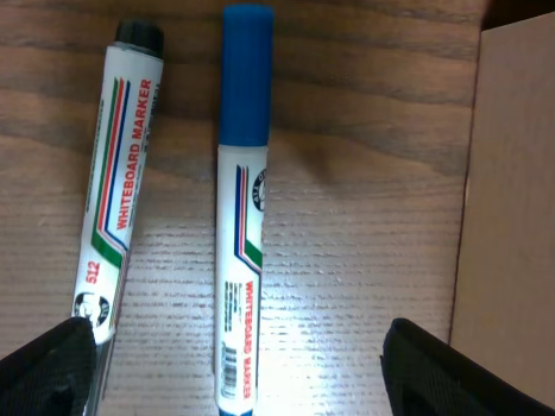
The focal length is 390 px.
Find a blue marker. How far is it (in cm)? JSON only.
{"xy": [247, 18], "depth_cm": 10.5}
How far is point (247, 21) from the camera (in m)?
0.10
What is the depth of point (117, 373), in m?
0.15
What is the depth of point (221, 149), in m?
0.12
